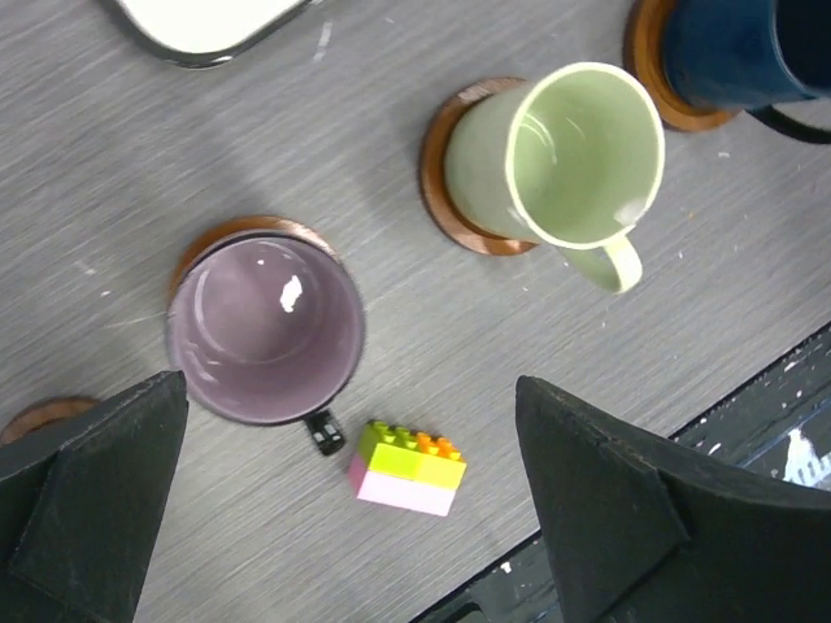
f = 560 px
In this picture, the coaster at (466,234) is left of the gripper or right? right
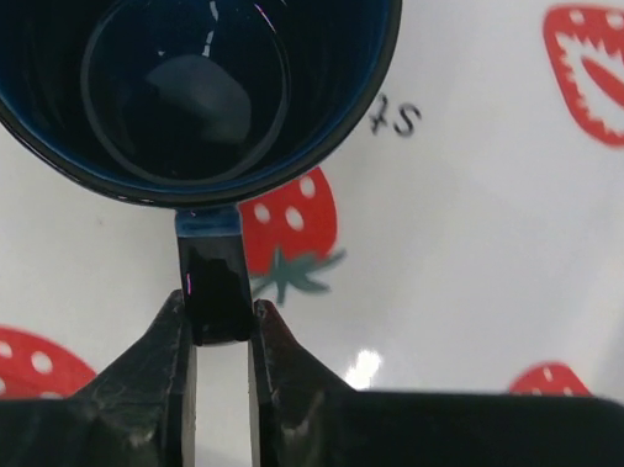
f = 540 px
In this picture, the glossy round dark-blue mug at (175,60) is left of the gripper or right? left
